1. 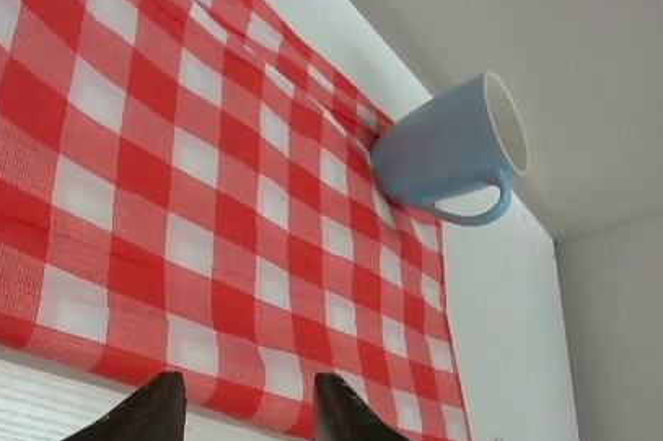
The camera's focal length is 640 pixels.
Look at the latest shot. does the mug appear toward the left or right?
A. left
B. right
B
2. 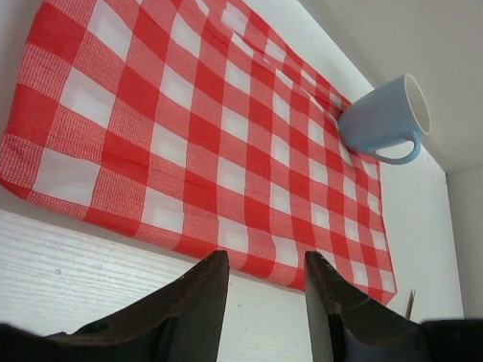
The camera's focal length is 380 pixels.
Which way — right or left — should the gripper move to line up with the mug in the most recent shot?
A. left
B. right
B
